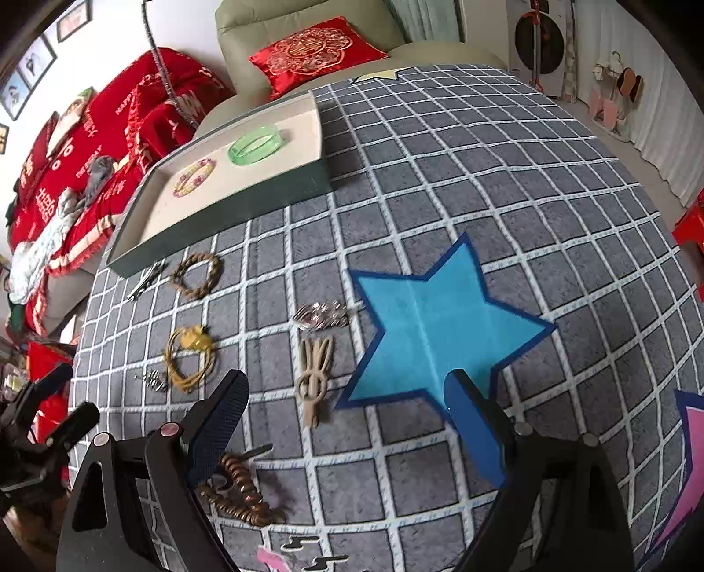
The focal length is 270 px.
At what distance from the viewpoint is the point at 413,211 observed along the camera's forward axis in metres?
0.19

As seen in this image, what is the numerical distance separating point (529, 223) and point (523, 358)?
0.10 metres

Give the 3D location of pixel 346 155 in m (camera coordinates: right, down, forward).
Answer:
(0.002, -0.144, 0.240)

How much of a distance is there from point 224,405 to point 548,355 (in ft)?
0.54

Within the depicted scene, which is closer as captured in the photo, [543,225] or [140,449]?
[140,449]

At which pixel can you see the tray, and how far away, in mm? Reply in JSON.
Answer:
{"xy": [229, 211], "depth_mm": 217}

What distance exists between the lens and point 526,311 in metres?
0.14

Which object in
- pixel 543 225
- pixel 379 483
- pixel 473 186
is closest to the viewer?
pixel 379 483

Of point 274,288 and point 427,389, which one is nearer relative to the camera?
point 427,389

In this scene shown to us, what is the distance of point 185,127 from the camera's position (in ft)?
2.20

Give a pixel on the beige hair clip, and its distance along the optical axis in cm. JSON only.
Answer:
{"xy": [313, 379], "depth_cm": 15.0}

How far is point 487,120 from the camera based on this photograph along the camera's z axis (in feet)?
0.73

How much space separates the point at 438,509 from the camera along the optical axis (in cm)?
10.3

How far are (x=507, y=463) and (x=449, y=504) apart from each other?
0.08 m

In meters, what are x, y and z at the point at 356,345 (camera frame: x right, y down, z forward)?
(0.007, 0.026, 0.156)

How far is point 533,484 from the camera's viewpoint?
4.4 cm

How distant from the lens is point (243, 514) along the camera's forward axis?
11.7 centimetres

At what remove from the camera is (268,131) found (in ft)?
1.00

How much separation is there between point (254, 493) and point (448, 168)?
0.27 m
